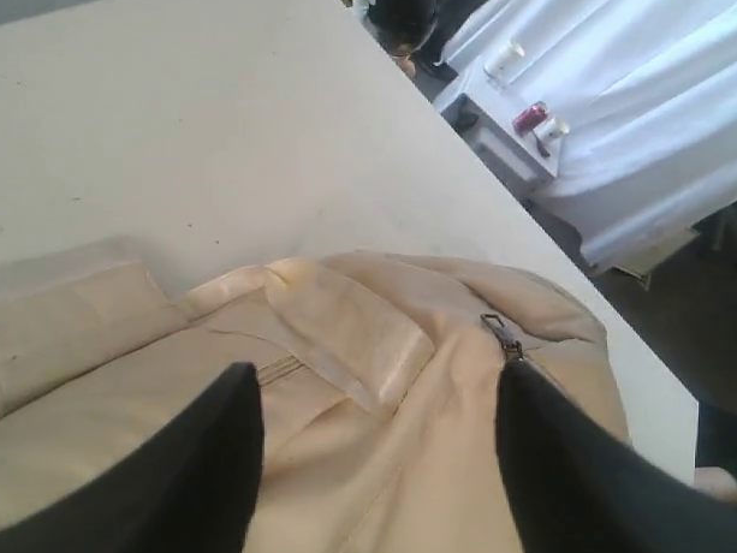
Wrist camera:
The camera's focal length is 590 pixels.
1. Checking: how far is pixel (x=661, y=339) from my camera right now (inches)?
Around 95.7 in.
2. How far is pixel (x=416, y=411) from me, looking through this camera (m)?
Around 0.315 m.
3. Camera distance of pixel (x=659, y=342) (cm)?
Around 240.7 cm.
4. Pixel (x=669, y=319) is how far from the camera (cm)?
Around 254.2 cm.
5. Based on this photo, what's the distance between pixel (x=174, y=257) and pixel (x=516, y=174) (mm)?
Around 1710 mm.
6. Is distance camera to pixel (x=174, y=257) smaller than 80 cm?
Yes.
